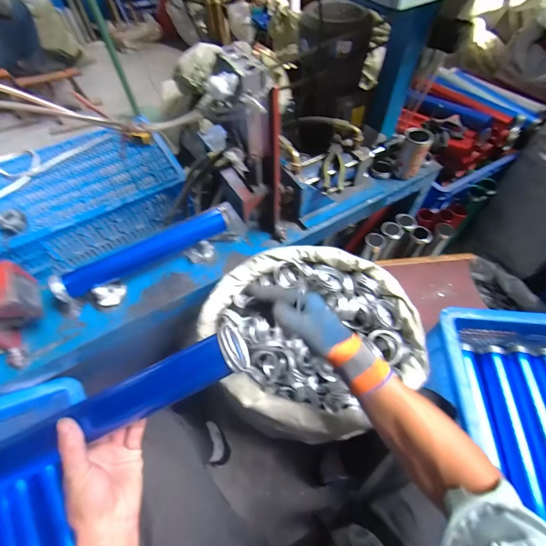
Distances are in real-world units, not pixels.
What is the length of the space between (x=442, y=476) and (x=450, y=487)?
11mm

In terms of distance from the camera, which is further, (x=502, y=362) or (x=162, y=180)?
(x=162, y=180)

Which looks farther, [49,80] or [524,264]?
[49,80]

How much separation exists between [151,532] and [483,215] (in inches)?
50.66

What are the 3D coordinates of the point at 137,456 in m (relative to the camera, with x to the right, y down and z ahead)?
(-0.168, 0.228, 0.355)

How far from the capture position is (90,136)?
108.2cm

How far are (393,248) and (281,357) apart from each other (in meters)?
0.565

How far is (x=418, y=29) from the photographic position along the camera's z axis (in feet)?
1.965

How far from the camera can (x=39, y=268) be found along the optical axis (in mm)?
909

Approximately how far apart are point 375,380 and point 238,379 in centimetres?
22.9

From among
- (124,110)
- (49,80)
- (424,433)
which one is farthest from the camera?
(124,110)

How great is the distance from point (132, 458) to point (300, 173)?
1.939 ft

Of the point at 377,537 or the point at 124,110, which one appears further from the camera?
the point at 124,110

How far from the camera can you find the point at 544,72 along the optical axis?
3.240ft

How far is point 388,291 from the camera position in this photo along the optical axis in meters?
0.555

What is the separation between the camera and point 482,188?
0.925 metres

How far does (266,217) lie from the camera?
64.9 cm

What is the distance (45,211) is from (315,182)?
0.843 metres

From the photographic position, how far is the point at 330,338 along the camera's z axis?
35.7 centimetres

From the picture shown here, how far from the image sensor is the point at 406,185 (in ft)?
2.599

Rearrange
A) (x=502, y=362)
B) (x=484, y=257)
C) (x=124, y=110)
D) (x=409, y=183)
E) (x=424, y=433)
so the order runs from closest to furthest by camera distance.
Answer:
(x=424, y=433)
(x=502, y=362)
(x=409, y=183)
(x=484, y=257)
(x=124, y=110)

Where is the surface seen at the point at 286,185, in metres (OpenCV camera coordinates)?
(0.029, -0.198, 0.643)

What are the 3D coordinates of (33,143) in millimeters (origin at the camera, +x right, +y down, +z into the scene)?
(-1379, -747, 1646)
